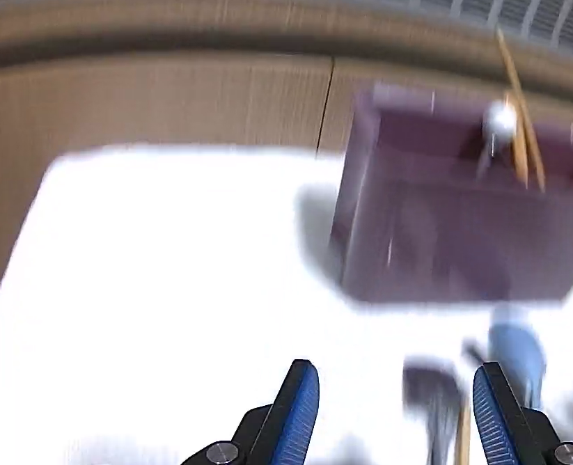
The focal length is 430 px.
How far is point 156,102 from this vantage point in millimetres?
334

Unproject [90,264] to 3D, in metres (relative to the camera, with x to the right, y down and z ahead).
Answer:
(-0.128, 0.018, 0.255)

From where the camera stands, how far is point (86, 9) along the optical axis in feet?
0.886

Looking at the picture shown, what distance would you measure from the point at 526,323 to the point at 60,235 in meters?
0.326

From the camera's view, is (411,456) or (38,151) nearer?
(411,456)

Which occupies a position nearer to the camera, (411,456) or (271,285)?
(411,456)

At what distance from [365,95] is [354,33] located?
0.366 ft

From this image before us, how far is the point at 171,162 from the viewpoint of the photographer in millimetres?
345

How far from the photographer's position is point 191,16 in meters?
0.290

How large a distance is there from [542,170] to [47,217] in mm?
354

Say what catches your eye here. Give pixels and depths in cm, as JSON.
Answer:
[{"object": "white-ended spoon", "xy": [500, 120], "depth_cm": 23.1}, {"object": "purple utensil bin", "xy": [462, 221], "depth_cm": 20.7}, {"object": "white cloth", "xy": [149, 311], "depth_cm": 23.5}]

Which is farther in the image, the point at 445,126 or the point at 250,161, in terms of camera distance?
the point at 250,161

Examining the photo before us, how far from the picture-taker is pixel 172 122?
1.139 feet

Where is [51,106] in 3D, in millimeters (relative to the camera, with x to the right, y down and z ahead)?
(-206, -106, 315)

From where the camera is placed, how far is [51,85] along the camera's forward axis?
304 millimetres

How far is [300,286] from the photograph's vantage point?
0.854 ft

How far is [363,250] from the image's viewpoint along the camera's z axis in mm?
229

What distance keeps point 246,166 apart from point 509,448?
309 millimetres
